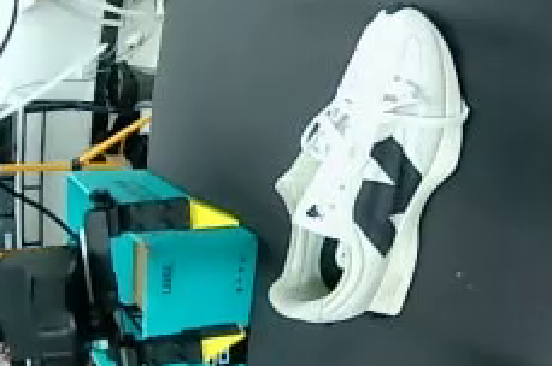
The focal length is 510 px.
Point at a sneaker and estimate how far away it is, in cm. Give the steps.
Pixel: (386, 143)
Edge pixels: (310, 320), (426, 19)
Apparent span = sqrt((426 - 310)**2 + (320 - 19)**2) = 323 px
Physical span ~ 27.6 cm
Depth = focal length * physical span / apparent span = 510 * 27.6 / 323 = 43.6 cm
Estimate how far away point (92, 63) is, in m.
3.08
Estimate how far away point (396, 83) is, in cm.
39.6
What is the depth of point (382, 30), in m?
0.40
